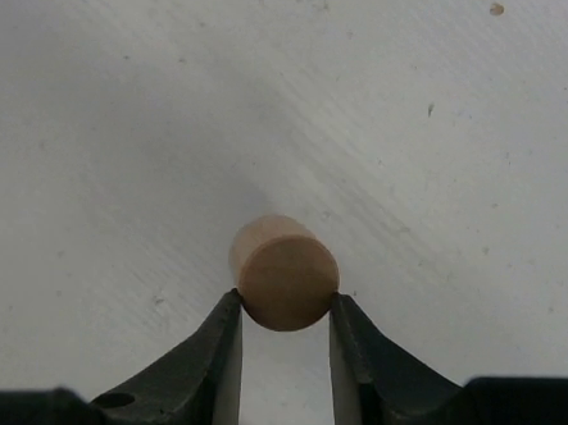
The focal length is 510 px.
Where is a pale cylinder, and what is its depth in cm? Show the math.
Position in the image: (285, 266)
Endpoints: (239, 293), (328, 249)
Size in pixels = √((328 − 239)² + (293 − 249)²) = 99 px
True size ≈ 2.8 cm
Depth = focal length × true size / size in pixels = 510 × 2.8 / 99 = 14.4 cm
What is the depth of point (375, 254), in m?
0.211
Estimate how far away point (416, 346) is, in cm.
22.1
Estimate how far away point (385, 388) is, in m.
0.076
